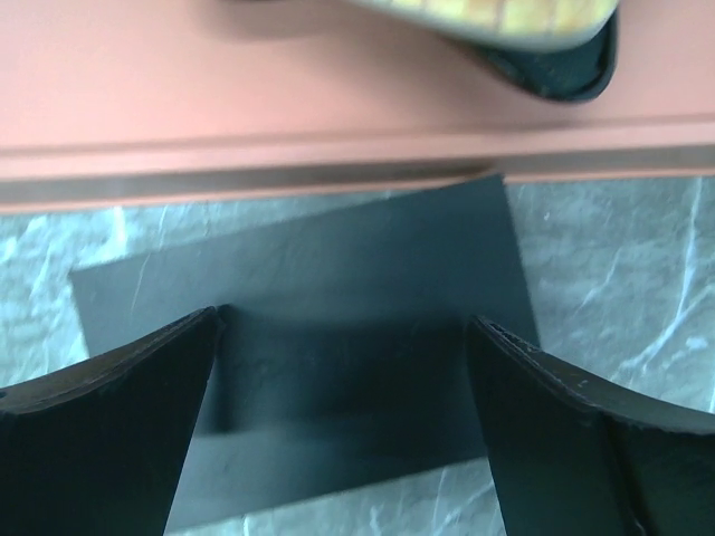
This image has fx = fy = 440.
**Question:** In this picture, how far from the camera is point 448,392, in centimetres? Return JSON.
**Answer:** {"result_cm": 15.4}

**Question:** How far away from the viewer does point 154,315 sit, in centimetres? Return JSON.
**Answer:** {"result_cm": 15.5}

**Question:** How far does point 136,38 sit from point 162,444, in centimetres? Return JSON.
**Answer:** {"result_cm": 14.6}

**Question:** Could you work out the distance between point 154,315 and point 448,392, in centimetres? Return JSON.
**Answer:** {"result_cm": 10.8}

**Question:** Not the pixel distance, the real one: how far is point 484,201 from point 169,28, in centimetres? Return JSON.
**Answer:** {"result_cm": 13.4}

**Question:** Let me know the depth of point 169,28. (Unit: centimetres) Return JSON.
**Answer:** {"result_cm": 16.3}

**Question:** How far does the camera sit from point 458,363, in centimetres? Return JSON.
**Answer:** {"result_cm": 15.5}

